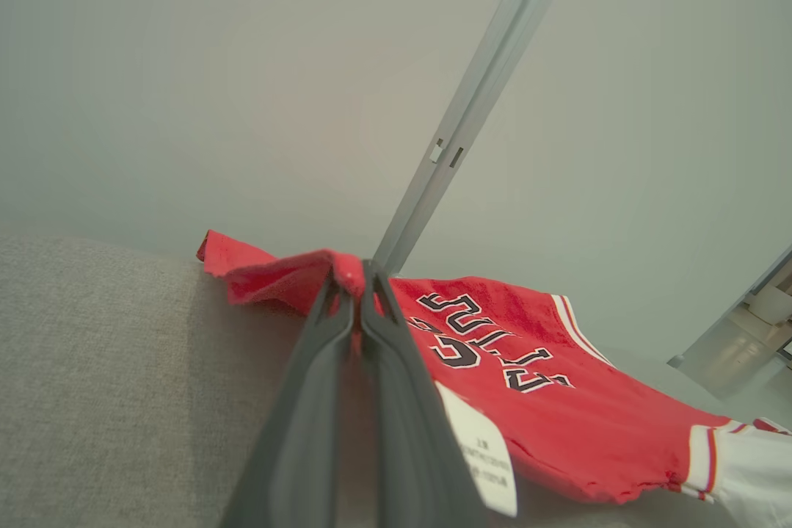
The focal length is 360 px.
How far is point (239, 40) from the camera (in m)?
0.45
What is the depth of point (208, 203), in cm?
56.5
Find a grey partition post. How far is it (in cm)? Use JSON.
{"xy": [516, 19], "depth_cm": 49.3}
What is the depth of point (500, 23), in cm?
50.2
